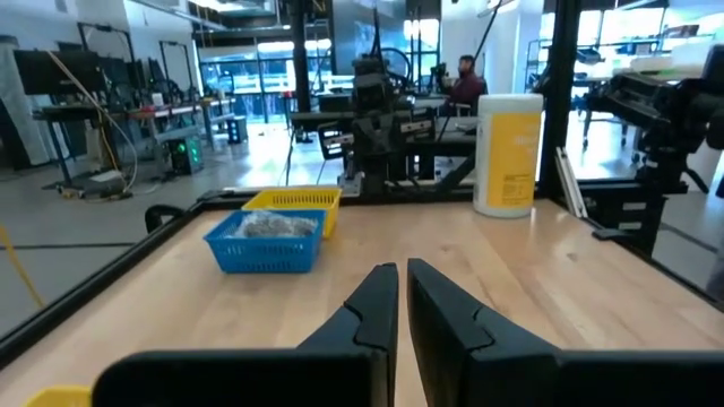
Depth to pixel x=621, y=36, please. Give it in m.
3.97

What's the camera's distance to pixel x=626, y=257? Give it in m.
0.51

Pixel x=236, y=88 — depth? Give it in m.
4.87

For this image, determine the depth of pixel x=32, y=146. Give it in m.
4.38

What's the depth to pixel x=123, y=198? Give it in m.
3.89

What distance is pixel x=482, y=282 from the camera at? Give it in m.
0.47

